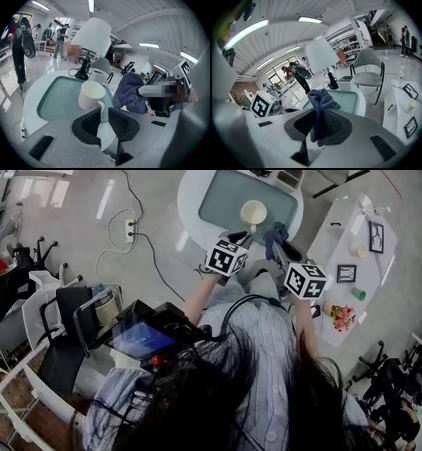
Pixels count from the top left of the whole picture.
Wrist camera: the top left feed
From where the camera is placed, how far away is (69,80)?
26.4 centimetres

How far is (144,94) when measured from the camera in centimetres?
9.4

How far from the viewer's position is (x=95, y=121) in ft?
0.234

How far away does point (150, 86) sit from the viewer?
86 millimetres

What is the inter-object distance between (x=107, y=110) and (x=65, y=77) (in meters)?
0.303

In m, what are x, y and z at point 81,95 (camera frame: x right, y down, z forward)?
(-0.070, 0.035, 0.140)

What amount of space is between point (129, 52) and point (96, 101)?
6112 mm

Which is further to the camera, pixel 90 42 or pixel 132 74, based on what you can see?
pixel 90 42

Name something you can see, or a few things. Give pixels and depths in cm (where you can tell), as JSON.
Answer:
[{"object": "white lamp", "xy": [95, 37], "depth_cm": 16.5}, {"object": "mug", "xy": [91, 95]}]

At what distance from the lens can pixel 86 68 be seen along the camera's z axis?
0.314m

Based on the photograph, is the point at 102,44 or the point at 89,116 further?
the point at 102,44

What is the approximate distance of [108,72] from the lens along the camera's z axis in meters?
1.054

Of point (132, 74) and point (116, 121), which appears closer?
point (116, 121)

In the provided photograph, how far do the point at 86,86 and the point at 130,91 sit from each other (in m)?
0.127

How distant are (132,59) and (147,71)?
197.8 cm

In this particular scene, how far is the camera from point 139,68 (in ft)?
12.691

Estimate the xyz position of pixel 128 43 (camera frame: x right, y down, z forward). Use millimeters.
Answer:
(1908, -3301, 3153)

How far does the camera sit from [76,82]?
0.911 feet
